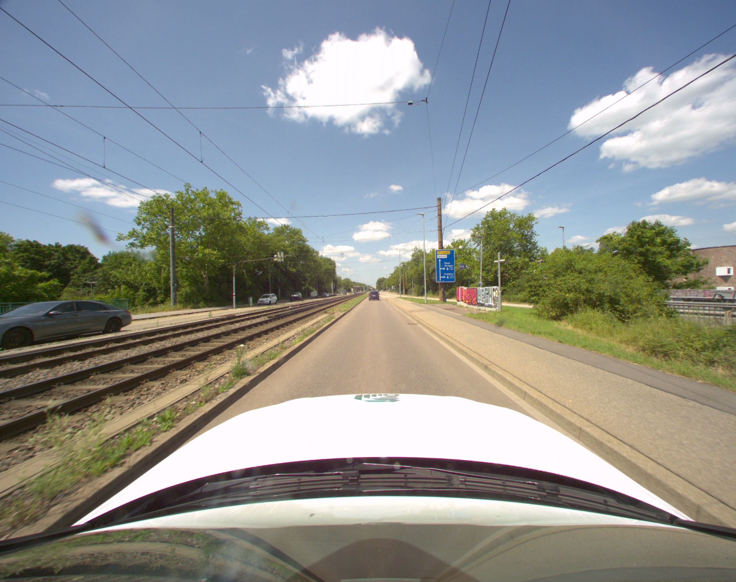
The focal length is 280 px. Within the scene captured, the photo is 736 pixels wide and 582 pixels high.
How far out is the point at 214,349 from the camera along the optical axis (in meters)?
7.17

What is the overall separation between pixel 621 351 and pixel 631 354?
9.8 inches

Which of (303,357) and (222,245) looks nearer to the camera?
(303,357)

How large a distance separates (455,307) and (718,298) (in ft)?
60.8

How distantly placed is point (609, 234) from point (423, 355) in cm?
2931

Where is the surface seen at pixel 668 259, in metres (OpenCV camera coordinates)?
(23.16, -2.31, 21.61)

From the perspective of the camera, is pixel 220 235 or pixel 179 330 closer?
pixel 179 330

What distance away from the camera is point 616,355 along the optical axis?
4.97m

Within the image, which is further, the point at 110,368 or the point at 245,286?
the point at 245,286

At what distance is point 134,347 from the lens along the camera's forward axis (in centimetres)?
831

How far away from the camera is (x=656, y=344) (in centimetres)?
488

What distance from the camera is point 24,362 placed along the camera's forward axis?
268 inches

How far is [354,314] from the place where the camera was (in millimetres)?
18006

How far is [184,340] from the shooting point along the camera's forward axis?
9.28 m

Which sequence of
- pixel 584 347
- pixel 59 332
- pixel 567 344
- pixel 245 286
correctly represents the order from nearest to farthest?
pixel 584 347, pixel 567 344, pixel 59 332, pixel 245 286

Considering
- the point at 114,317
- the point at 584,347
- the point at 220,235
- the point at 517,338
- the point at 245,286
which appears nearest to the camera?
the point at 584,347

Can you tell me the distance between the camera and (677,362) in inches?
166

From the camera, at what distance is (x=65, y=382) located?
4998 mm

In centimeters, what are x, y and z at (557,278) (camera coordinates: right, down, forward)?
(751, -43, 1121)

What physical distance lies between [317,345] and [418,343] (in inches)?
113

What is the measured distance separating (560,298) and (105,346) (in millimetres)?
16505

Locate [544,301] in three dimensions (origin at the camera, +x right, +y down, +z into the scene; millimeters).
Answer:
(7326, 491, 11777)

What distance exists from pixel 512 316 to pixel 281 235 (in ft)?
216
